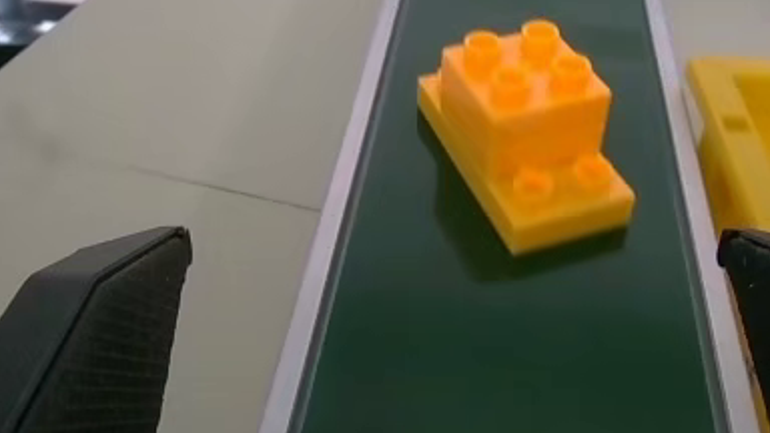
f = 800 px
A grasp on the block requires a jaw opening of about 4.0 cm.
The longest side of the block is approximately 5.8 cm.
The distance from the camera to the block comes out to 17.9 cm.
